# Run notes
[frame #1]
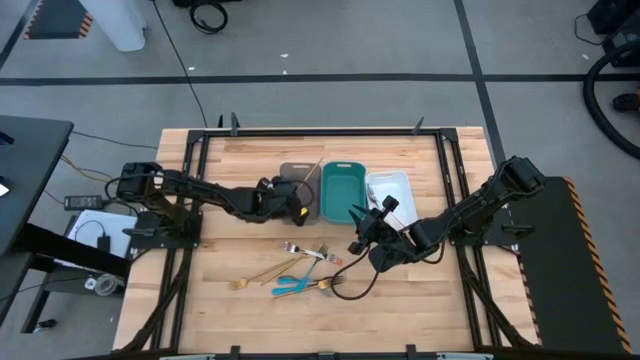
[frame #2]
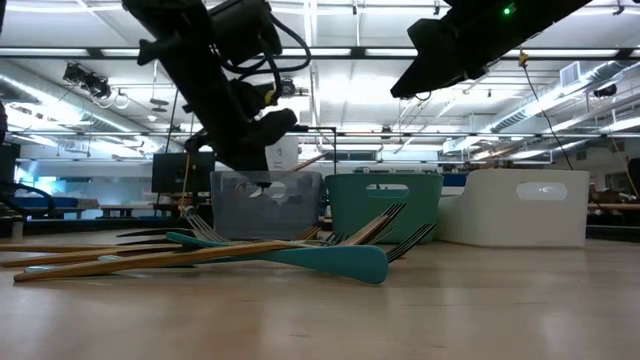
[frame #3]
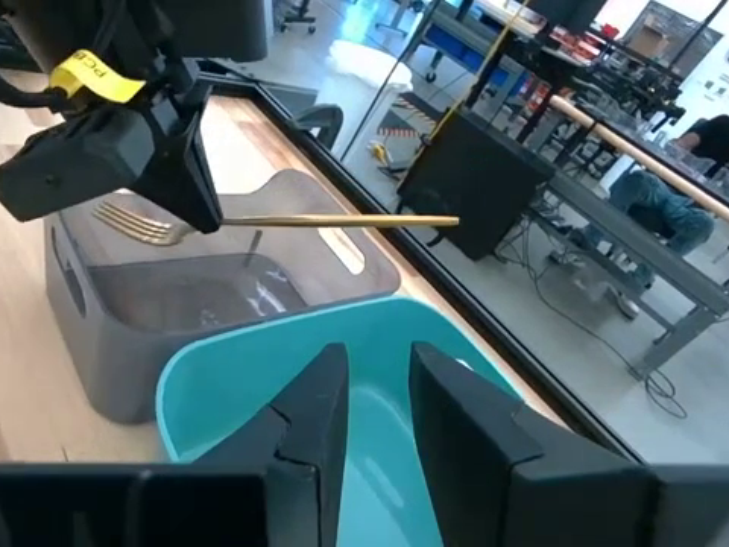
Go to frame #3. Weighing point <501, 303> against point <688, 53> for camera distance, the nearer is point <501, 303>.
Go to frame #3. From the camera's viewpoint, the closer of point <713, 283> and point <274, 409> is point <274, 409>.
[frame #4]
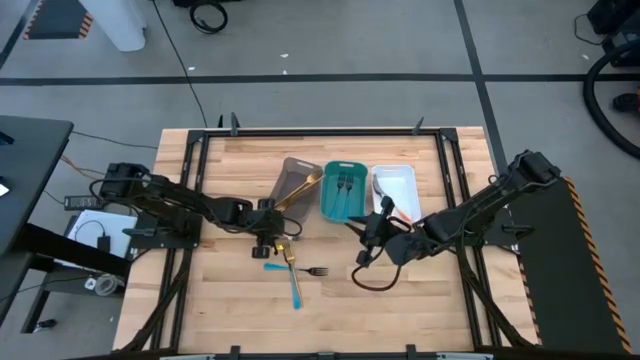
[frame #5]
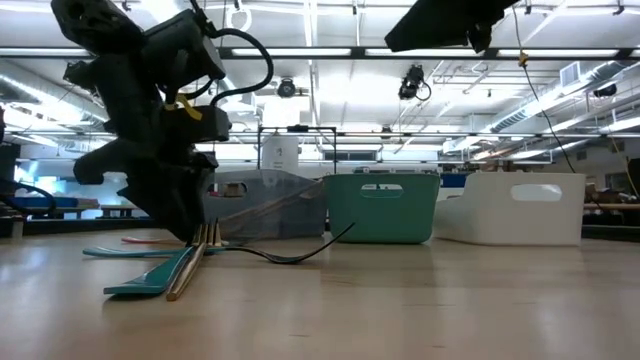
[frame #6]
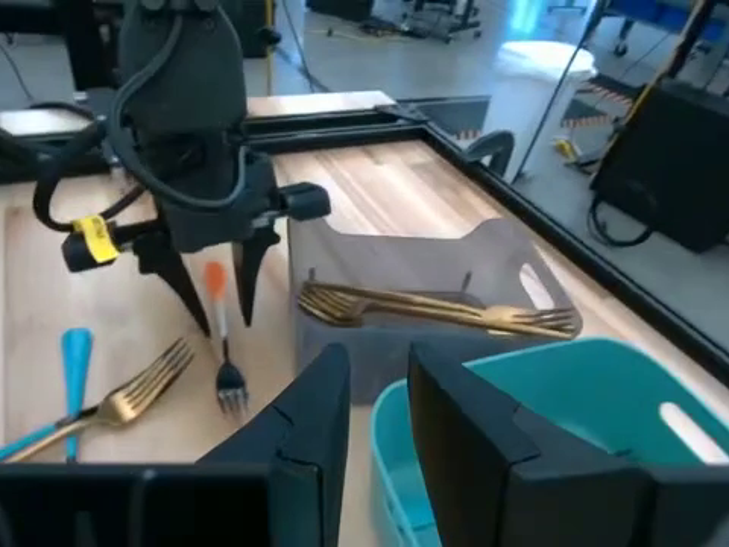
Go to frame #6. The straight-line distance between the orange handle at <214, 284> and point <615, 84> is 420 centimeters.
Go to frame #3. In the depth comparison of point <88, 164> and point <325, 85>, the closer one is point <88, 164>.
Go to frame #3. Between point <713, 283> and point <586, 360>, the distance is 65 centimeters.
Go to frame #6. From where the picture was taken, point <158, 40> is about 23 centimeters away.
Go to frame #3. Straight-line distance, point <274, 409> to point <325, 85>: 245 centimeters.
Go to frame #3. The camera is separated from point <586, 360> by 242 centimeters.
